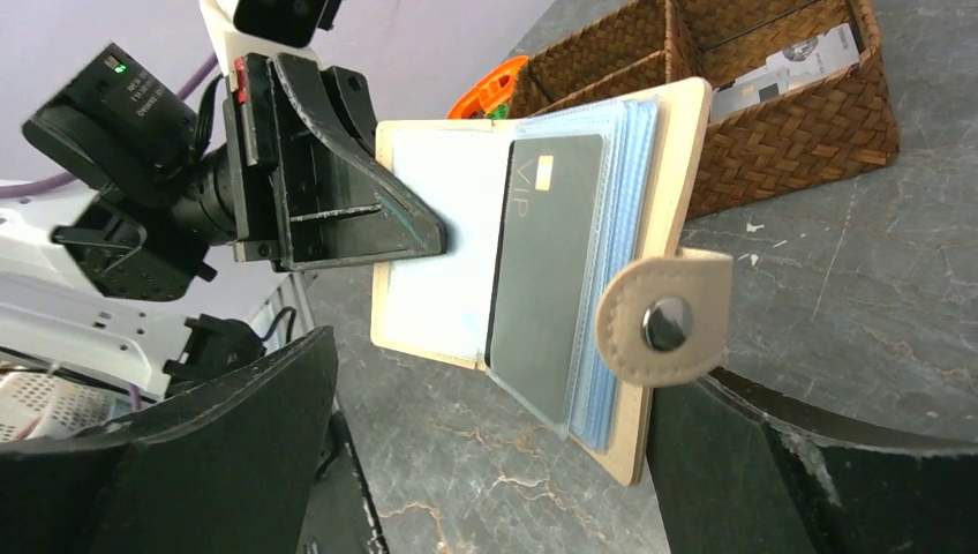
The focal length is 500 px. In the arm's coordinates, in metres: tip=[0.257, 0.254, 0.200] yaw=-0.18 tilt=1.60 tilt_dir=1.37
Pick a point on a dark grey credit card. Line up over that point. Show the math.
Dark grey credit card: pixel (542, 277)
Where the gripper would land: (524, 367)
Error right in the picture ~ 0.019 m
Error up in the picture ~ 0.020 m
Picture right, in the arm's axes = (cos(yaw), sin(yaw)) = (cos(-0.18), sin(-0.18)) = (0.984, -0.179)
Picture up, in the arm's axes = (-sin(yaw), cos(yaw)) = (0.179, 0.984)
Move = error right * picture right + error up * picture up = 0.019 * (0.984, -0.179) + 0.020 * (0.179, 0.984) = (0.022, 0.016) m
Target = tip + move = (0.257, 0.254) + (0.022, 0.016) = (0.279, 0.270) m
Distance to move = sqrt(0.022**2 + 0.016**2) = 0.027 m
Lined up already (within 0.02 m)? 0.027 >= 0.02, so no
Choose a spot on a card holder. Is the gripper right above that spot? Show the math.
Card holder: pixel (471, 237)
Where the gripper would land: (524, 367)
Error right in the picture ~ -0.013 m
Error up in the picture ~ 0.059 m
Picture right, in the arm's axes = (cos(yaw), sin(yaw)) = (cos(-0.18), sin(-0.18)) = (0.984, -0.179)
Picture up, in the arm's axes = (-sin(yaw), cos(yaw)) = (0.179, 0.984)
Move = error right * picture right + error up * picture up = -0.013 * (0.984, -0.179) + 0.059 * (0.179, 0.984) = (-0.002, 0.060) m
Target = tip + move = (0.257, 0.254) + (-0.002, 0.060) = (0.255, 0.314) m
Distance to move = sqrt((-0.002)**2 + 0.060**2) = 0.060 m
Lined up (within 0.02 m)? 0.060 >= 0.02, so no
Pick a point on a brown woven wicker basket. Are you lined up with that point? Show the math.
Brown woven wicker basket: pixel (796, 127)
Where the gripper would land: (524, 367)
Error right in the picture ~ 0.124 m
Error up in the picture ~ 0.165 m
Picture right, in the arm's axes = (cos(yaw), sin(yaw)) = (cos(-0.18), sin(-0.18)) = (0.984, -0.179)
Picture up, in the arm's axes = (-sin(yaw), cos(yaw)) = (0.179, 0.984)
Move = error right * picture right + error up * picture up = 0.124 * (0.984, -0.179) + 0.165 * (0.179, 0.984) = (0.152, 0.140) m
Target = tip + move = (0.257, 0.254) + (0.152, 0.140) = (0.409, 0.394) m
Distance to move = sqrt(0.152**2 + 0.140**2) = 0.207 m
Lined up (within 0.02 m)? 0.207 >= 0.02, so no
